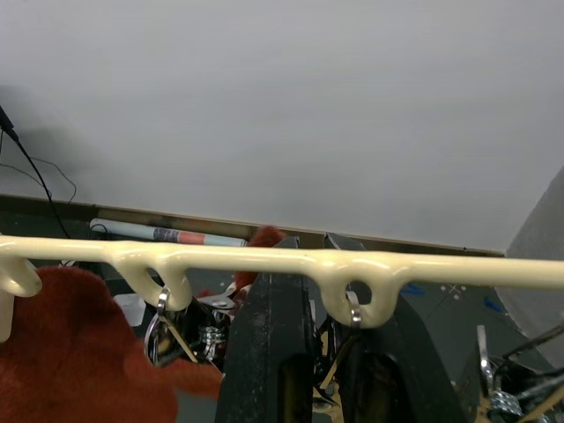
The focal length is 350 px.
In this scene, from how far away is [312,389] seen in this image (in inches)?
2.51

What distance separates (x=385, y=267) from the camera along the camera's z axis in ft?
0.200

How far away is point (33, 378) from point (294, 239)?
103 millimetres

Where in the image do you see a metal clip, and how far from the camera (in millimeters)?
(353, 308), 66 millimeters

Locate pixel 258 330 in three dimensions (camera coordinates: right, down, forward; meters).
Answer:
(-0.004, 0.022, 0.063)

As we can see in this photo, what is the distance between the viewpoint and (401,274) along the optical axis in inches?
2.39

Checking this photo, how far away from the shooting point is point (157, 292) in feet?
0.240

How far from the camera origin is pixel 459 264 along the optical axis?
0.199 ft

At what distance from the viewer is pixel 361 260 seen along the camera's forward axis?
0.062m

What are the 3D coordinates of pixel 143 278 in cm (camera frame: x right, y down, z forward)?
(-2.8, 1.3, 6.9)

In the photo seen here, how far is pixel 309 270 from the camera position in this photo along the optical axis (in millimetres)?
63

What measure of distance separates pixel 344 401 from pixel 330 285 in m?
0.026

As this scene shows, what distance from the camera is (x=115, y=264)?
0.065 metres

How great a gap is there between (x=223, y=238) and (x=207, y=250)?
0.949 m
